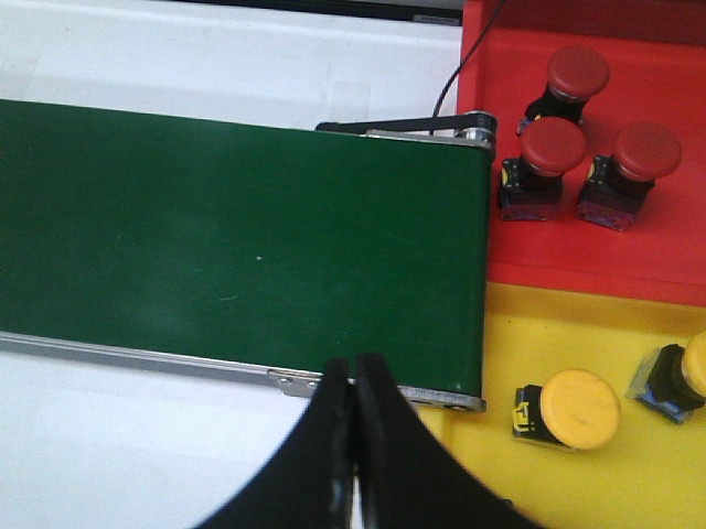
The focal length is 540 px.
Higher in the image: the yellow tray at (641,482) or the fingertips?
The fingertips

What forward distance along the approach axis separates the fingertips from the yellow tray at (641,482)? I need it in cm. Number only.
15.4

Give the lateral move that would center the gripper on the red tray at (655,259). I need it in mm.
right: 203

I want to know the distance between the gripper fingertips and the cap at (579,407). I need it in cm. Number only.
18.7

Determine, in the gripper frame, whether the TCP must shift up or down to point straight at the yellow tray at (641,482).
down

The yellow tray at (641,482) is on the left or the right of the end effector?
right

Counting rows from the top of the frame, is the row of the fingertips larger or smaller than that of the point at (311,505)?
Smaller

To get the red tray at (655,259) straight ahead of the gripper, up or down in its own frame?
down

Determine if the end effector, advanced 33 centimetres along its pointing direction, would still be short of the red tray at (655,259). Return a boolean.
False

